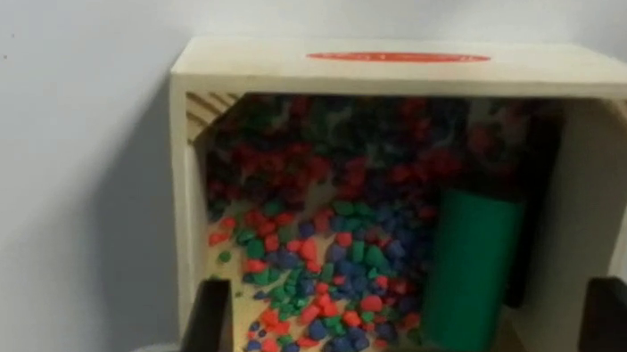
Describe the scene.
An open, pale wooden box sits against a plain, light background, with a red oval mark on its top edge. Inside are many small red, green and blue pieces and a larger green cylinder-like object. Dark gripper fingers show at the bottom of the view.
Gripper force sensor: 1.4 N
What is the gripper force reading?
1.4 N
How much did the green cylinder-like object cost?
I can't tell its price from a photo.
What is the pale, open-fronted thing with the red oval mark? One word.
Box
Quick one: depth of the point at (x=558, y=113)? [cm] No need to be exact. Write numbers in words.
Twenty-three centimetres
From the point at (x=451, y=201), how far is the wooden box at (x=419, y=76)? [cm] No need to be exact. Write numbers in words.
Seven centimetres
